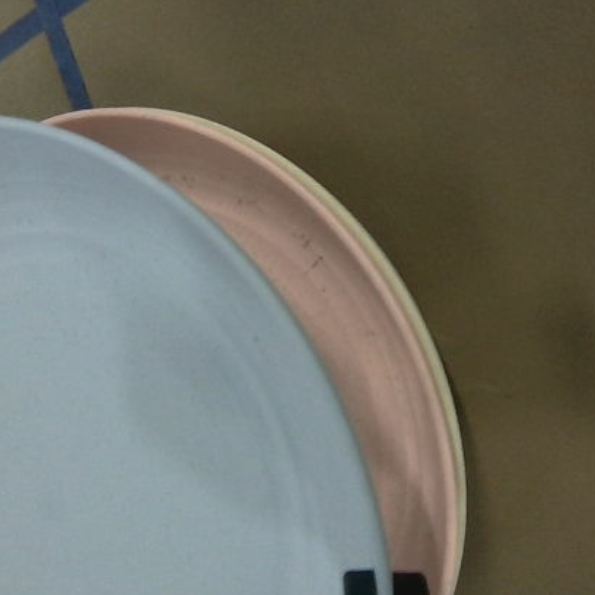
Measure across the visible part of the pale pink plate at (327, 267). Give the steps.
True size ≈ 15.0 cm
Opposite edges: (154, 109), (464, 509)
Size in pixels = √((464 - 154)² + (509 - 109)²) = 506 px
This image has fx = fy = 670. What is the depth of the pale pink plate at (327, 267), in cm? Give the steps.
Distance from the camera = focal length × true size / size in pixels = 670 × 15.0 / 506 = 19.9 cm
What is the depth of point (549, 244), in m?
0.192
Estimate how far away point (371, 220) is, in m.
0.213
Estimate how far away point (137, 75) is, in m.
0.246
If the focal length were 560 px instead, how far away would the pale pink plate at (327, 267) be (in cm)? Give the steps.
Distance from the camera = focal length × true size / size in pixels = 560 × 15.0 / 506 = 16.6 cm
